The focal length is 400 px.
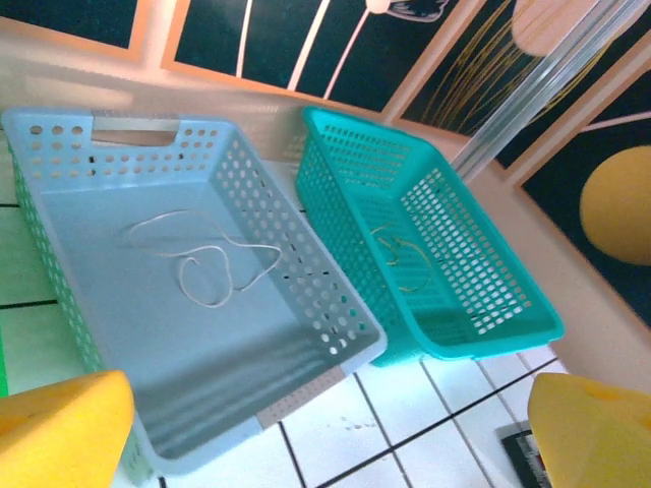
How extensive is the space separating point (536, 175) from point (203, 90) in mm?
579

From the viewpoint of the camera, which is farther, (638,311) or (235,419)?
(638,311)

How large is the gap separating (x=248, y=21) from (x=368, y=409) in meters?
0.406

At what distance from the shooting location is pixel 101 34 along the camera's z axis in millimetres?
358

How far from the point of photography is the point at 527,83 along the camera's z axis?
2.234 feet

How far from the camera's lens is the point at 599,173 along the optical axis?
2.092 ft

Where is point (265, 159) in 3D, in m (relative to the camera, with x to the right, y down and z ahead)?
(-0.082, -0.124, 0.573)

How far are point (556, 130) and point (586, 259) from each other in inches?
8.83

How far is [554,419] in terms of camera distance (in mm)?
85

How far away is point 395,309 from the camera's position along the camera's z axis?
366 mm

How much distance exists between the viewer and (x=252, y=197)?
1.417 ft

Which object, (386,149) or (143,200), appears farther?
(386,149)

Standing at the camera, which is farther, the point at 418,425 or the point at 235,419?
the point at 418,425

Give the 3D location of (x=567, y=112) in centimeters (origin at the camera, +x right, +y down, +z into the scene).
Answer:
(40.9, -22.5, 66.9)

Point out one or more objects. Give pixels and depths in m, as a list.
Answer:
- basket [219,127]: 0.429 m

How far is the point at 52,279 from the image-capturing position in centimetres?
30.0

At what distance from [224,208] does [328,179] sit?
0.406 feet

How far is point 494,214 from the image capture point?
771 millimetres
